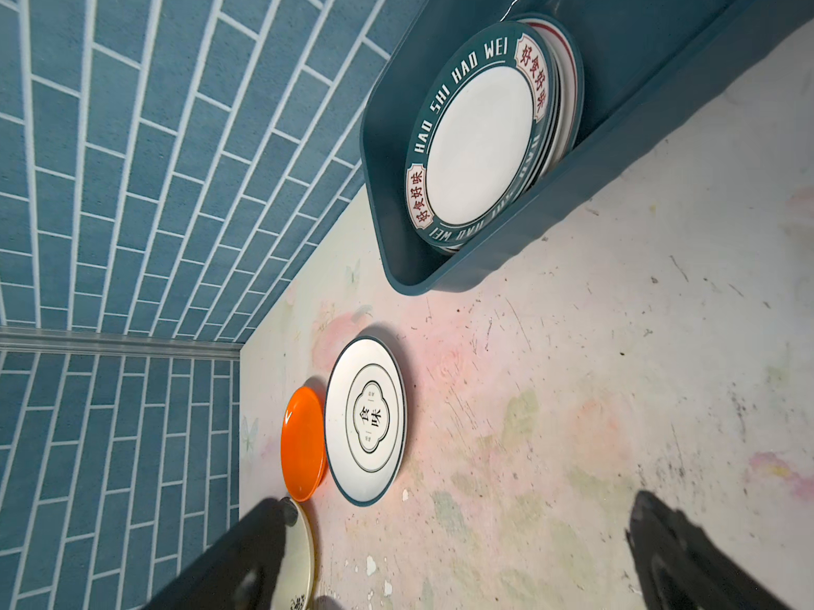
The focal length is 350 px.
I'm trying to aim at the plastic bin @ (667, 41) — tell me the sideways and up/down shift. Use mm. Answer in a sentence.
Depth aside, aligning with the plastic bin needs a move of 150 mm to the right and 133 mm up.

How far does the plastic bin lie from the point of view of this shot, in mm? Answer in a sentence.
The z-distance from the camera to the plastic bin is 239 mm.

